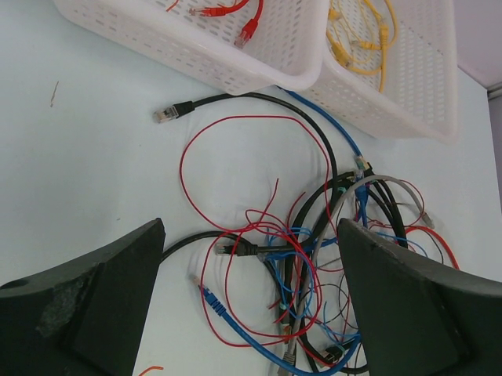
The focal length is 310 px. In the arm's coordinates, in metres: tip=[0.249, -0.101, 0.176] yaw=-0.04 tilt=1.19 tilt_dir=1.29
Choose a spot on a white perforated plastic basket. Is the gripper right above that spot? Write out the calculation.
White perforated plastic basket: at (283, 54)
Spot straight below the gripper: (161, 246)
Gap right in the image ~ 0.094 m
Gap up in the image ~ 0.198 m
Image right, in the arm's axes = (cos(yaw), sin(yaw)) = (cos(-0.04), sin(-0.04)) = (0.999, -0.040)
Image up, in the arm's axes = (-sin(yaw), cos(yaw)) = (0.040, 0.999)
Move = gap right * image right + gap up * image up = 0.094 * (0.999, -0.040) + 0.198 * (0.040, 0.999) = (0.102, 0.194) m
Target = tip + move = (0.249, -0.101) + (0.102, 0.194) = (0.351, 0.093) m
Distance to move = sqrt(0.102**2 + 0.194**2) = 0.219 m
Lined up (within 0.02 m)? 0.219 >= 0.02, so no
